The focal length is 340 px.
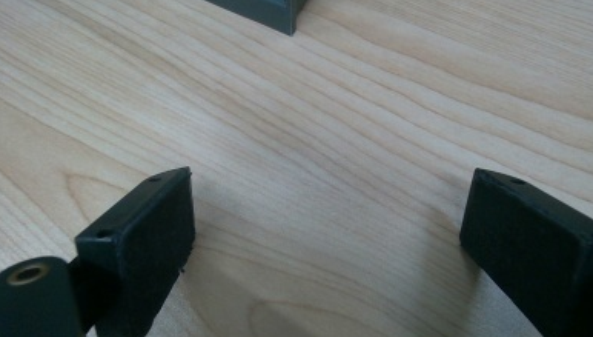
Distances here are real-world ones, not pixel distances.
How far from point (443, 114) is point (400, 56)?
0.03 metres

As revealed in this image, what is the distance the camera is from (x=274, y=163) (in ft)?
0.37

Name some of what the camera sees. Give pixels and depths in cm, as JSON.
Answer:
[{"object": "rack", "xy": [257, 5], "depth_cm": 13.8}]

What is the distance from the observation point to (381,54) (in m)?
0.14

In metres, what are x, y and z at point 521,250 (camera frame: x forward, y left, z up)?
(0.069, -0.047, -0.017)

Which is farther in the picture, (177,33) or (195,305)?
(177,33)

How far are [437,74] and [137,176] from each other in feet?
0.38

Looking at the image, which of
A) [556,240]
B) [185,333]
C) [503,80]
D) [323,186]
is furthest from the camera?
[503,80]

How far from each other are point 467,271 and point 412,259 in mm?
16

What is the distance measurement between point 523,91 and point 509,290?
3.45 inches

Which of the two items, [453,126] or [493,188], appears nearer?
[493,188]

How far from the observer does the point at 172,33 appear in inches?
5.64

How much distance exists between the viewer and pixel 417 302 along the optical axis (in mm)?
92

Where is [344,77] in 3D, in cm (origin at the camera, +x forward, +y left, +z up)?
(13.1, -1.9, 3.5)

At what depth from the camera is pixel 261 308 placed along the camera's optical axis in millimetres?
92

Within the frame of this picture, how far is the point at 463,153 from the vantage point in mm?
115

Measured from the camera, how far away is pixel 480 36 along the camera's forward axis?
0.464 feet

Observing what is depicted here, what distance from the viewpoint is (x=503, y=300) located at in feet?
0.30
